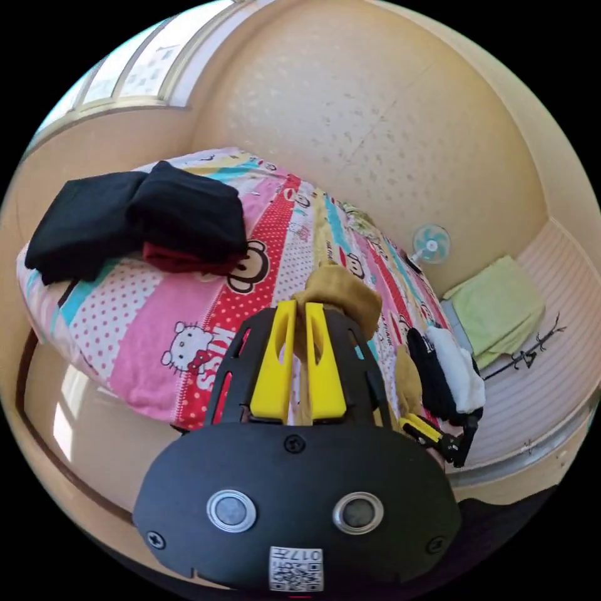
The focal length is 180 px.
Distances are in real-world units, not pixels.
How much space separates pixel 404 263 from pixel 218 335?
1712 mm

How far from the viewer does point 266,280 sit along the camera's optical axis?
472 mm

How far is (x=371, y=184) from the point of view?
1369 mm

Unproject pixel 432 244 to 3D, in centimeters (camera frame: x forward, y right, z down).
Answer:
(139.7, 129.0, -61.9)

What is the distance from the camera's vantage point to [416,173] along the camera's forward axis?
1184 mm

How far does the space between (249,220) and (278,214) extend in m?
0.193

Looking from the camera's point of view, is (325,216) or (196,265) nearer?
(196,265)

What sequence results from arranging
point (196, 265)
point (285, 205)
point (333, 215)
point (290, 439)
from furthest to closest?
point (333, 215)
point (285, 205)
point (196, 265)
point (290, 439)

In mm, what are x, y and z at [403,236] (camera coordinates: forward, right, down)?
(1699, 1134, -787)

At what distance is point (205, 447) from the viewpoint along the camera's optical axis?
0.042 meters

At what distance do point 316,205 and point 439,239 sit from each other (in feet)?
4.146

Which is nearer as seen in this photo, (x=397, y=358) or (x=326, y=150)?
(x=397, y=358)

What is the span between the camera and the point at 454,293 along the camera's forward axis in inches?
78.47

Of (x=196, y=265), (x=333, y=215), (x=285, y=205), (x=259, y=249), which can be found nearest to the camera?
(x=196, y=265)

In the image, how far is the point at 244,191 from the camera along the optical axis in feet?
2.390

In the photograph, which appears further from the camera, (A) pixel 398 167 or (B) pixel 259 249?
(A) pixel 398 167

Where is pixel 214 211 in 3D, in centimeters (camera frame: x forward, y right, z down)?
(35.8, -21.2, -23.1)

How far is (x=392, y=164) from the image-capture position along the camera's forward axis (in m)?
1.191

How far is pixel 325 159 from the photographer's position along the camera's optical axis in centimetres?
125.9

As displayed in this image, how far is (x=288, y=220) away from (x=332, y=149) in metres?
1.143

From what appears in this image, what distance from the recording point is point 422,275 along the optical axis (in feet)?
5.444

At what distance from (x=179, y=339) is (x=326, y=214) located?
1148 mm

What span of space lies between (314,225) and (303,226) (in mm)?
117
